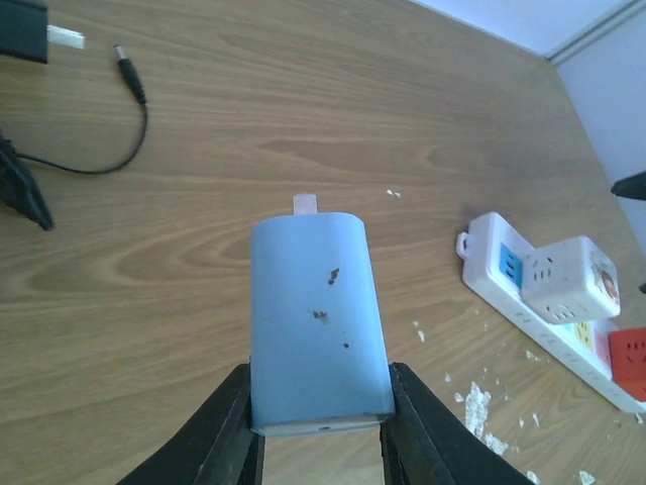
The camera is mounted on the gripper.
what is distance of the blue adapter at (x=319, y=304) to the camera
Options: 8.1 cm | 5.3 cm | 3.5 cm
8.1 cm

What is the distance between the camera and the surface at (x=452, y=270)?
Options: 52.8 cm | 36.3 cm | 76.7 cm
36.3 cm

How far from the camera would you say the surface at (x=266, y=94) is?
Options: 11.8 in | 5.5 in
11.8 in

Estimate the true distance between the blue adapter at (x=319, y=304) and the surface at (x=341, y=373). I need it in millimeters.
14 mm.

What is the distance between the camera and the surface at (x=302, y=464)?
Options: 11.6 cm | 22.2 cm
22.2 cm

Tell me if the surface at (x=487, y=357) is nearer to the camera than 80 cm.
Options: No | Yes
Yes

